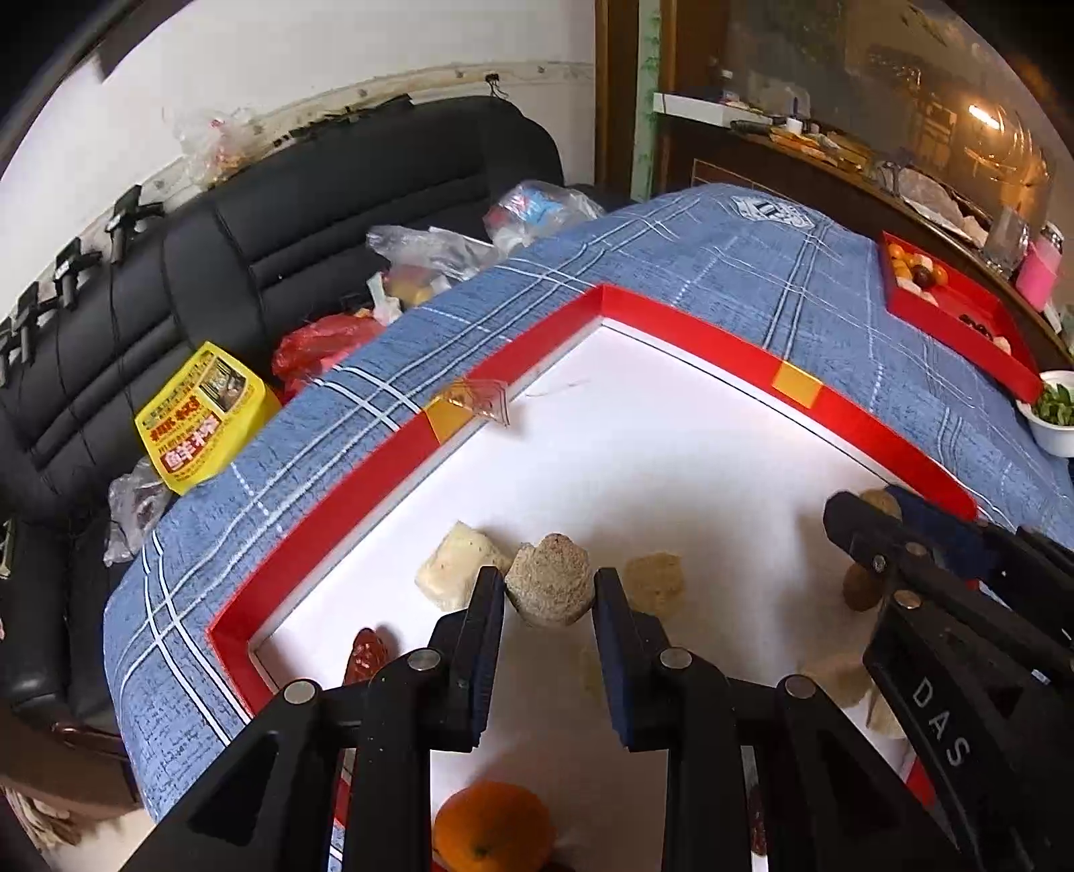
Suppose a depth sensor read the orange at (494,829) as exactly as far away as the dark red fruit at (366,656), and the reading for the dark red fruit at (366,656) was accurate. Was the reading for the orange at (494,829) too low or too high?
too high
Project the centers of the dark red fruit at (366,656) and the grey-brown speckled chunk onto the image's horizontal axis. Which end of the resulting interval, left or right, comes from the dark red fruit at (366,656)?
left
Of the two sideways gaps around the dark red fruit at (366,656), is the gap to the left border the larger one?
no
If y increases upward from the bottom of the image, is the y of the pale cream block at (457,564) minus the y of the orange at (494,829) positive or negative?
positive
